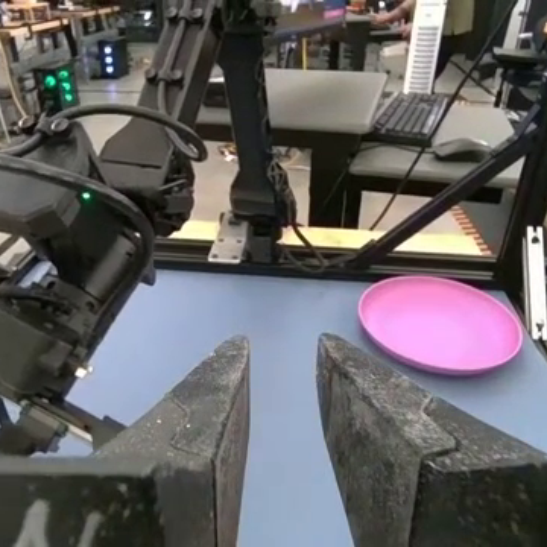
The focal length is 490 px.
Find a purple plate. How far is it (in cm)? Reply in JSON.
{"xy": [432, 319], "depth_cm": 65.2}
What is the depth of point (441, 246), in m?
0.816
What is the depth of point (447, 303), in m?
0.676
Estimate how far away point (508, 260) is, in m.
0.697
